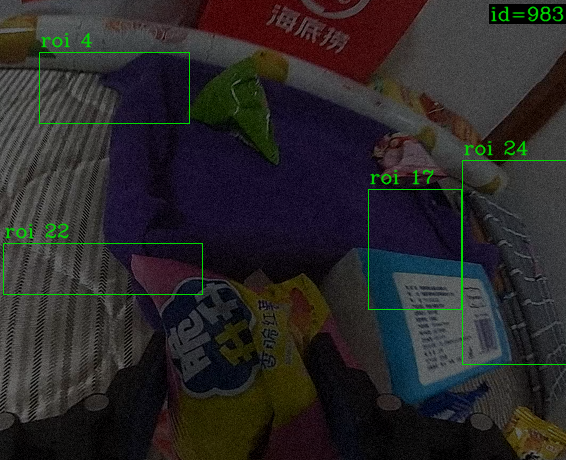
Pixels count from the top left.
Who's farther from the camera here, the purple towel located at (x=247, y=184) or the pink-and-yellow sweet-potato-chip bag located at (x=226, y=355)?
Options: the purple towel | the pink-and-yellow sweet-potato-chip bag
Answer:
the purple towel
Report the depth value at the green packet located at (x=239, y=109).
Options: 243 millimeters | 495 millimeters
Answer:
243 millimeters
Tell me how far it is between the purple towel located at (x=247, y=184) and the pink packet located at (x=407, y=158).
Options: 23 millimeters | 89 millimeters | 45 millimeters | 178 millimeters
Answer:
178 millimeters
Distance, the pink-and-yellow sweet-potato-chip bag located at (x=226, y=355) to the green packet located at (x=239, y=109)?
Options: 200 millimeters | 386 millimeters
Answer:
200 millimeters
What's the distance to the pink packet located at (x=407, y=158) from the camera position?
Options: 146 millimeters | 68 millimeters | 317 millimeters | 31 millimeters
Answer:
317 millimeters
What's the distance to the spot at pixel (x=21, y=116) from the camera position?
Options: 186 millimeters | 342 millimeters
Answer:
186 millimeters
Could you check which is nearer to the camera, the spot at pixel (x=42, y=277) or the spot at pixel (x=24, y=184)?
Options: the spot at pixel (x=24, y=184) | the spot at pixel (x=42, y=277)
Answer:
the spot at pixel (x=42, y=277)
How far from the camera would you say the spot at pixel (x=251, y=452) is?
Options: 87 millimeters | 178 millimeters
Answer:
87 millimeters
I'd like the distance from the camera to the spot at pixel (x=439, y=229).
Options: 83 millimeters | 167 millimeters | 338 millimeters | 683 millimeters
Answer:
338 millimeters
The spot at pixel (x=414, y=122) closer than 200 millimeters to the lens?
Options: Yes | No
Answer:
No
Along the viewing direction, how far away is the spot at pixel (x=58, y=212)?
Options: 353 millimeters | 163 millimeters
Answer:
163 millimeters
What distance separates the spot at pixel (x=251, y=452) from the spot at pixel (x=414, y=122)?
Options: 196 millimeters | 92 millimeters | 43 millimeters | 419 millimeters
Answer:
419 millimeters
